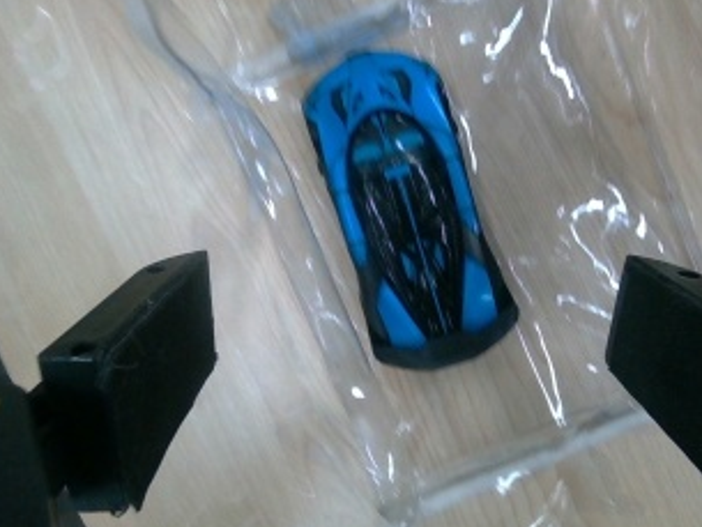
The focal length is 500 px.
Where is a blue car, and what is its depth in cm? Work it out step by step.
Location: (438, 302)
Opposite edges: (362, 53), (455, 361)
Apparent span = sqrt((455 - 362)**2 + (361 - 53)**2) = 322 px
True span ~ 14.9 cm
Depth = focal length * true span / apparent span = 500 * 14.9 / 322 = 23.1 cm
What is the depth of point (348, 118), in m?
0.230
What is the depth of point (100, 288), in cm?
25.9
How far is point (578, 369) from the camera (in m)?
0.259
